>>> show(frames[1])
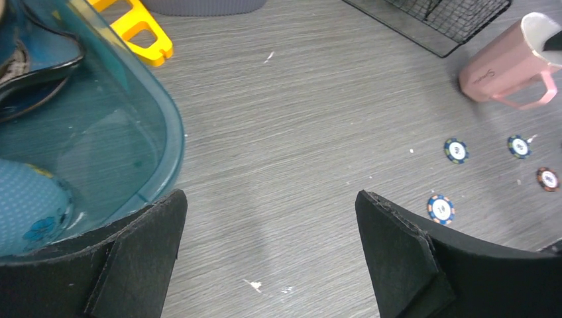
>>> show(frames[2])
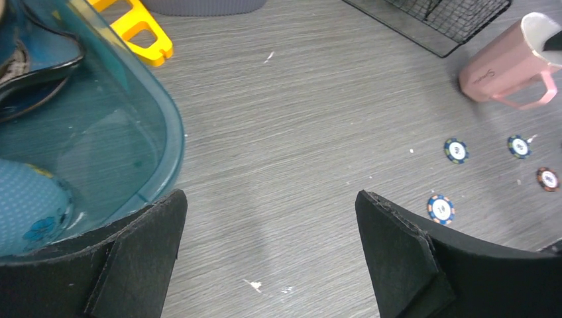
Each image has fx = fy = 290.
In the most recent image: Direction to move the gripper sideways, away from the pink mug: left.
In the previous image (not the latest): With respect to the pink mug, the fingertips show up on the left side of the frame.
